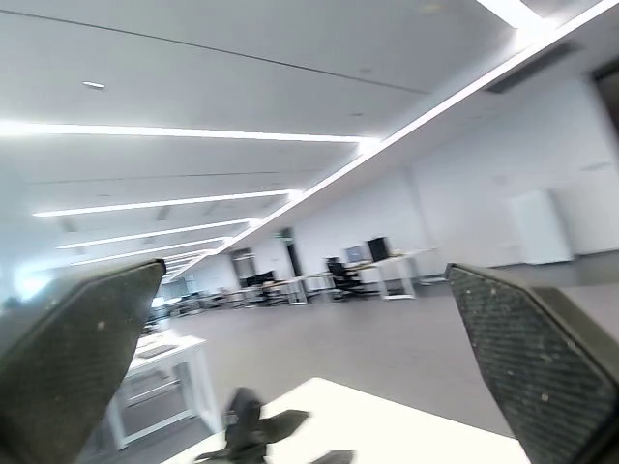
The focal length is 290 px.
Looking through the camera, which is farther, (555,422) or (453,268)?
(453,268)

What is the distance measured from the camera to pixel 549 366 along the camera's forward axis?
55 millimetres

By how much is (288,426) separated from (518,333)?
367mm

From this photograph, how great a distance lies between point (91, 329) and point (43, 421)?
17 mm

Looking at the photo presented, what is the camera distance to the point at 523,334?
0.061 metres

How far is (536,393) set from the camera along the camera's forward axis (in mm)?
58

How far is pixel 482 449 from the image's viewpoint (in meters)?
0.450

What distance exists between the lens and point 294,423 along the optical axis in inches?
14.40

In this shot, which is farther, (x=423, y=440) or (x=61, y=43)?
(x=61, y=43)

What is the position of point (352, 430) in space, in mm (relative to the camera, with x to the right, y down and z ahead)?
(88, 363, 588)

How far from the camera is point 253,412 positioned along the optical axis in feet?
0.952

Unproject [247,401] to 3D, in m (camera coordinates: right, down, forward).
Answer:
(-0.061, 0.151, 0.290)

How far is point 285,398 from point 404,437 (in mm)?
374

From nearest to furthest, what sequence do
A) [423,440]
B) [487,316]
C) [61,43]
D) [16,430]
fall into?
[16,430]
[487,316]
[423,440]
[61,43]

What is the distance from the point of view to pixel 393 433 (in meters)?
0.545

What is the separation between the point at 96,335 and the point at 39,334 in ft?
0.041

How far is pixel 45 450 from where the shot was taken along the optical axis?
0.052m

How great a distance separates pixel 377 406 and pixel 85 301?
0.708 m

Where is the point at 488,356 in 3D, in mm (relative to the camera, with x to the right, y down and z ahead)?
(45, 27, 73)

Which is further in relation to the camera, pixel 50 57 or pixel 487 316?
pixel 50 57

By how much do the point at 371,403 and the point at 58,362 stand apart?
28.63 inches

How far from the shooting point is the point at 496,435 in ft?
1.535

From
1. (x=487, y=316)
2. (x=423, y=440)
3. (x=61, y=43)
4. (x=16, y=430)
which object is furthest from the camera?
(x=61, y=43)
